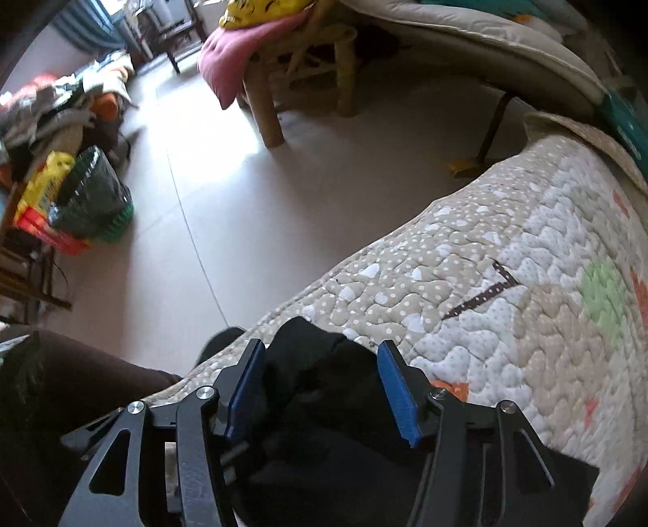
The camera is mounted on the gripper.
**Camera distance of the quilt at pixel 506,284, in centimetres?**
The quilt at pixel 506,284 sits about 13.1 centimetres away.

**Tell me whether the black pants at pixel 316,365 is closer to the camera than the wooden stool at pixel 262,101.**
Yes.

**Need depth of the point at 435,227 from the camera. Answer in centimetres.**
Roughly 18.2 centimetres.

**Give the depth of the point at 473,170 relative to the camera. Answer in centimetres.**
The depth is 45.3 centimetres.

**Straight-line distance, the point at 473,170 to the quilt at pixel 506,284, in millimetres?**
It comes to 468 millimetres.

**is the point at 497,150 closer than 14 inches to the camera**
No.

